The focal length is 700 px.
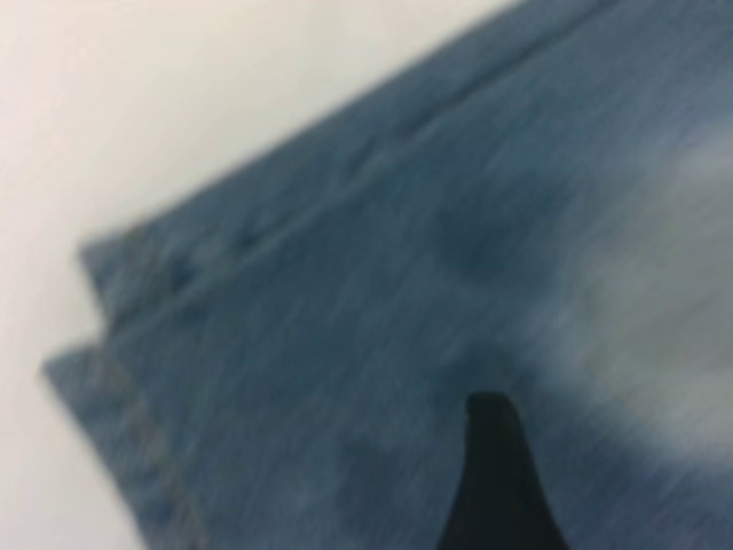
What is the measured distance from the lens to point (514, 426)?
0.111 m

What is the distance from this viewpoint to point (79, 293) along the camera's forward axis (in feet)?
0.589

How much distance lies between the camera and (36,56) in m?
0.193

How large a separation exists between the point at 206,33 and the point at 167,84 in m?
0.016

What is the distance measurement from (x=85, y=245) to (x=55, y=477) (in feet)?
0.190

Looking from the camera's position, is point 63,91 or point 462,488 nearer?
point 462,488

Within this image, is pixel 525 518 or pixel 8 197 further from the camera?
pixel 8 197

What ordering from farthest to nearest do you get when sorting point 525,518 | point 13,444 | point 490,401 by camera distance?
point 13,444 → point 490,401 → point 525,518

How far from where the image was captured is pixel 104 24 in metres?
0.189

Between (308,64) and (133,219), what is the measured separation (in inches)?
2.32

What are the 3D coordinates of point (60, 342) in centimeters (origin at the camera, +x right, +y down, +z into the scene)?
(-7.9, 1.5, 17.9)

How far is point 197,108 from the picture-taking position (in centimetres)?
17.9

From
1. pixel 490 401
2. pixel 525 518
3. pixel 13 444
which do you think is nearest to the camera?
pixel 525 518

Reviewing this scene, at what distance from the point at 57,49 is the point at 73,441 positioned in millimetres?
104

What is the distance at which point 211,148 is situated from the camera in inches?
6.97

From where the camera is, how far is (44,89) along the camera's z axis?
19.1 cm

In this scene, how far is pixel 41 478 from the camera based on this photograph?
0.175 metres

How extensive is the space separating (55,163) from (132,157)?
0.073 feet

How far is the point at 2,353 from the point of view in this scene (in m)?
0.182

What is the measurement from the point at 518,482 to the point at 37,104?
0.164 m

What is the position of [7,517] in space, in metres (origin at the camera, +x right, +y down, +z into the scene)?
(-0.091, 0.058, 0.175)

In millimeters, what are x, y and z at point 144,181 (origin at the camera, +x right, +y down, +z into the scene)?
(-58, -26, 180)

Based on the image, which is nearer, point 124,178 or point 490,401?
point 490,401
